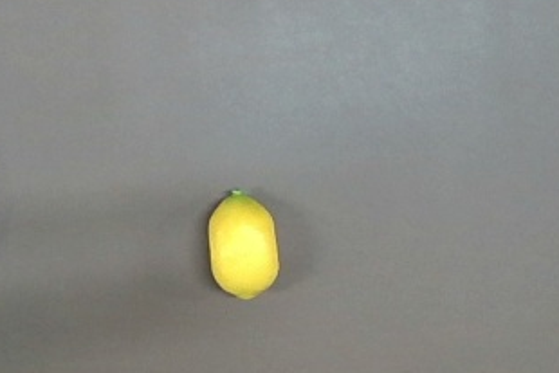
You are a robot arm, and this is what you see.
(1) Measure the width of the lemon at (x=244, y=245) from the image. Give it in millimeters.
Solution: 58 millimeters
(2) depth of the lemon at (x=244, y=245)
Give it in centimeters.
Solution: 56.5 centimeters
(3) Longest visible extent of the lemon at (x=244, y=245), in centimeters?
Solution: 9.1 centimeters
